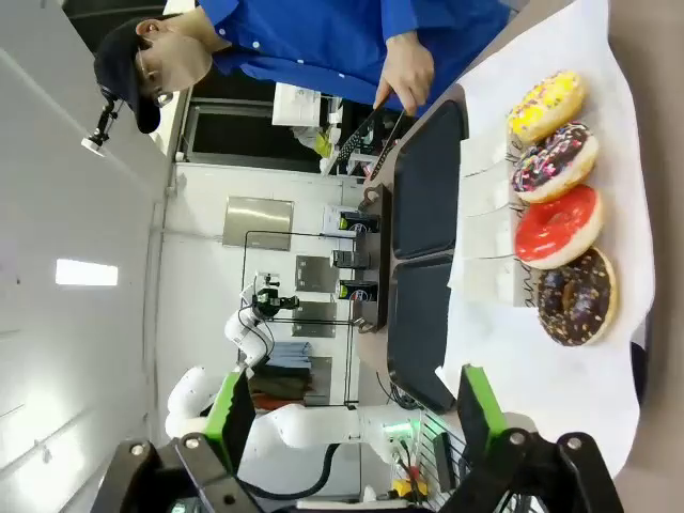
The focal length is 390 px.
Question: Under 0.04 m from the camera, the surface at [548, 483]? Answer yes or no.
Answer: no

Question: closest to cam between the surface at [250, 110] and the surface at [329, 138]?
Answer: In the depth comparison of the surface at [250, 110] and the surface at [329, 138], the closer one is the surface at [329, 138].

Question: Would the surface at [95, 273] be more than 1.3 m from the camera in this shot? Answer yes or no.
Answer: yes

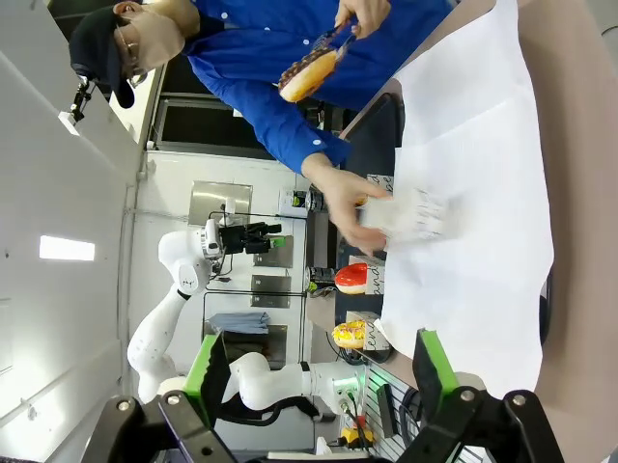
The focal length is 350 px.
Question: Under 0.33 m from the camera, the surface at [370, 162]? Answer yes or no.
Answer: no

Question: closest to cam between the surface at [82, 169] and the surface at [314, 345]?
Answer: In the depth comparison of the surface at [82, 169] and the surface at [314, 345], the closer one is the surface at [82, 169].

Question: Would the surface at [185, 122] be more than 2 m from the camera in this shot? Answer yes or no.
Answer: yes

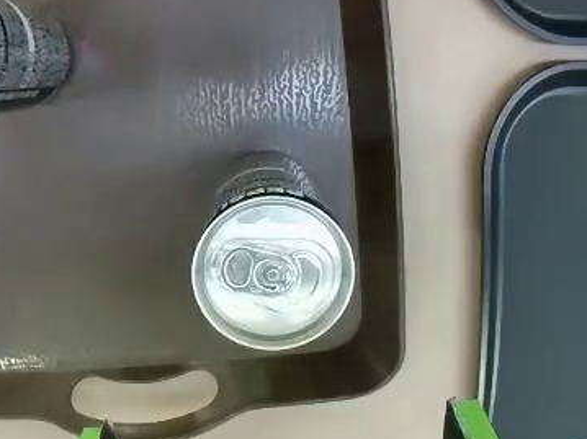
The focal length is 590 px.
Question: Under 0.4 m from the camera, the surface at [558, 100]? Answer yes or no.
Answer: yes

Question: closest to cam between the surface at [278, 292] and the surface at [391, 124]?
Answer: In the depth comparison of the surface at [278, 292] and the surface at [391, 124], the closer one is the surface at [278, 292].

Question: Would the surface at [574, 242] be more than 0.44 m from the camera in this shot? Answer yes or no.
Answer: no

